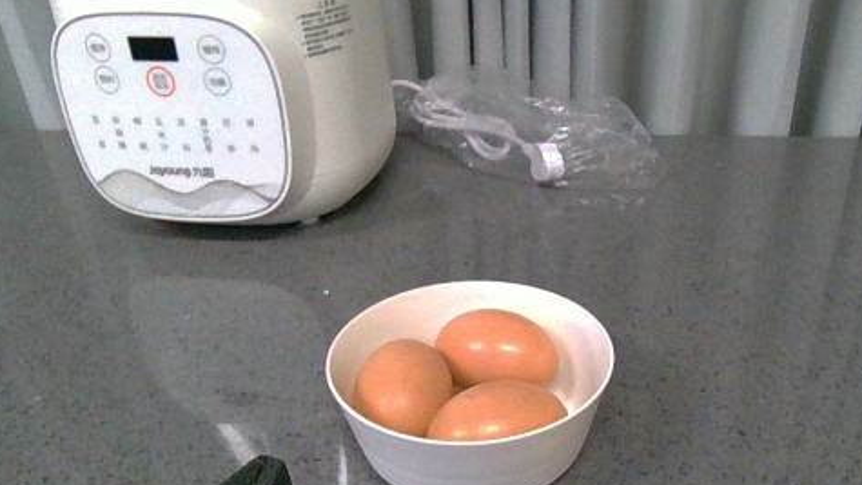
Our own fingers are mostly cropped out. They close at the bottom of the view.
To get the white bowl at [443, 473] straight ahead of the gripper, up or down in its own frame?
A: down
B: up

A

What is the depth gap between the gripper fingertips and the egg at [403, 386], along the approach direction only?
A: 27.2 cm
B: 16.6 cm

B

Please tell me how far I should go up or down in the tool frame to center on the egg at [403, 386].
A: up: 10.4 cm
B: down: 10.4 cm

B

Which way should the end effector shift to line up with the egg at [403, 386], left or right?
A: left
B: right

A

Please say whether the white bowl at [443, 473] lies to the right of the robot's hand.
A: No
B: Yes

A

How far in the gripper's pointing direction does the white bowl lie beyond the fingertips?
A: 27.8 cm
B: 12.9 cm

B

